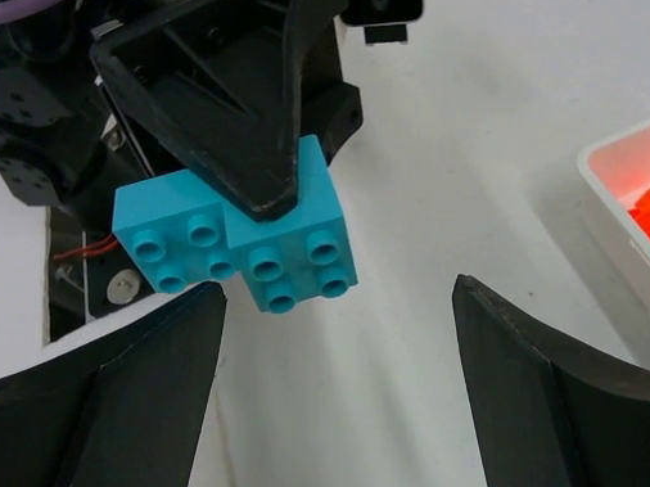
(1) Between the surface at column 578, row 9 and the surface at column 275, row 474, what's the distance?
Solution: 16.9 in.
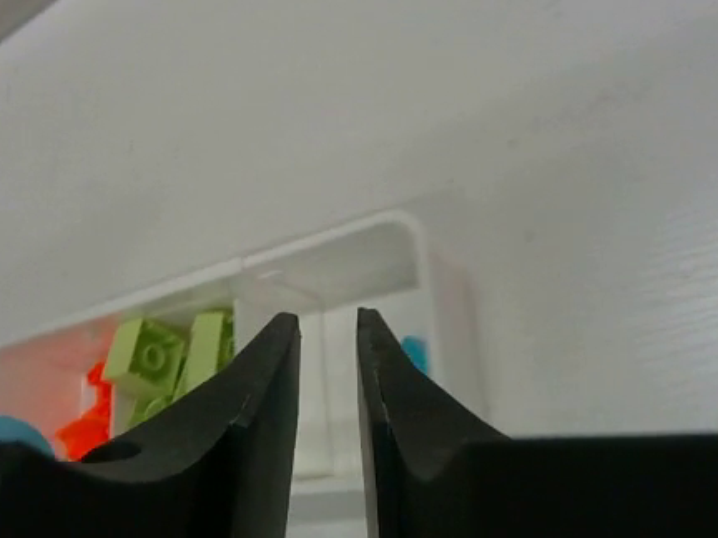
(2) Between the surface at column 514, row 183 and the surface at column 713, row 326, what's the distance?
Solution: 3.9 in.
